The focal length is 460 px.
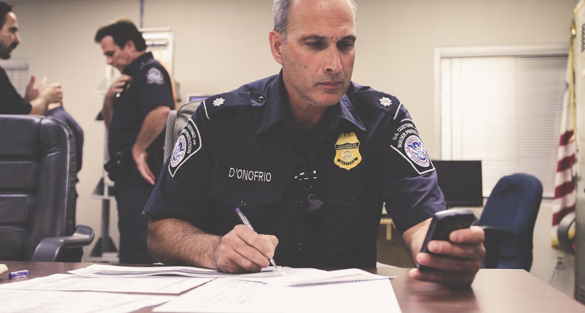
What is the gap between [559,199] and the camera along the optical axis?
3.64 m

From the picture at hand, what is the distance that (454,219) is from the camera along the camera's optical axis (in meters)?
0.71

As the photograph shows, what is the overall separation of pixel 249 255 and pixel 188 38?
399 cm

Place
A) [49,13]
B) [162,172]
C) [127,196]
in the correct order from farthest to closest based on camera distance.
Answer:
[49,13]
[127,196]
[162,172]

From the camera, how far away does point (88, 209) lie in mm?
4523

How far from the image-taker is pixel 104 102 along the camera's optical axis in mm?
2682

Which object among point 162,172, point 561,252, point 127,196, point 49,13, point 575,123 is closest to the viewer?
point 162,172

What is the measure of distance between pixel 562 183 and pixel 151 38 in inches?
153

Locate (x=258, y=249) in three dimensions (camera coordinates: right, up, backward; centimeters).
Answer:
(-6, -17, -82)

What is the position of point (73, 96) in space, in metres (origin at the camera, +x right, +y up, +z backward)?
(-2.20, 0.61, -4.61)

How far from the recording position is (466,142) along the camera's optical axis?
167 inches

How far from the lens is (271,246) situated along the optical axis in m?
0.81

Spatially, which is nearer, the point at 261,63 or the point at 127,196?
the point at 127,196

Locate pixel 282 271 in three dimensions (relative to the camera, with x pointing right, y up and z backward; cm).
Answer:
(-2, -21, -86)

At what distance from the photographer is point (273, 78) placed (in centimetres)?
140

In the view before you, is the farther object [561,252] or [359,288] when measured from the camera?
[561,252]

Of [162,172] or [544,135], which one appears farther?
[544,135]

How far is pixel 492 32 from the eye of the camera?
4129mm

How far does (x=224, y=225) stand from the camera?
1187 millimetres

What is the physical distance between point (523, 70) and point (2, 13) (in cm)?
402

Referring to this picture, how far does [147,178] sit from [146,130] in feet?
0.81

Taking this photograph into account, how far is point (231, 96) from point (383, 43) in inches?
129

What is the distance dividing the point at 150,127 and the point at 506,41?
3335 millimetres
